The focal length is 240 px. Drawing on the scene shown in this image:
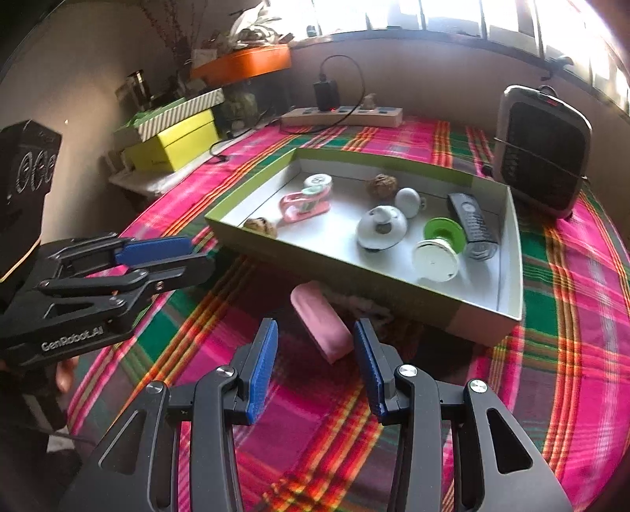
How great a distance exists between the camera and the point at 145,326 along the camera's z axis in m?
0.173

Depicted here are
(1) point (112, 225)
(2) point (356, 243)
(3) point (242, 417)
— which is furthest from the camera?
(1) point (112, 225)

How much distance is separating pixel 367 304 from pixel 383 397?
2.90 inches

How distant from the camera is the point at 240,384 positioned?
0.241 ft

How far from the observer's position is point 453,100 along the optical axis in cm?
37.5

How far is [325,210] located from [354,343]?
14.3 centimetres

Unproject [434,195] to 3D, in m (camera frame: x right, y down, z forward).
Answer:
(0.121, -0.068, 0.214)

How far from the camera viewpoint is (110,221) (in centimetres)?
84.2

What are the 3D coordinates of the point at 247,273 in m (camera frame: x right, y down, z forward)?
(-0.053, 0.008, 0.192)

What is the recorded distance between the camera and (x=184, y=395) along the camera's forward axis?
2.64 inches

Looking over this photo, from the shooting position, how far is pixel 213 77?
0.451 meters

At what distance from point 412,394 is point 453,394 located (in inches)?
0.72

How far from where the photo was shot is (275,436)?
107 millimetres

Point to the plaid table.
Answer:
(551, 355)

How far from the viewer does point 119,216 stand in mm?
875

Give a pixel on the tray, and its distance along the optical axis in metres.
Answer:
(414,292), 0.118 metres

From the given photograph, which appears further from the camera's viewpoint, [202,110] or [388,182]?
[202,110]

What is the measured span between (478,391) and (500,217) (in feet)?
0.611

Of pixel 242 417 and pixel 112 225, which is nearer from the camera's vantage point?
pixel 242 417
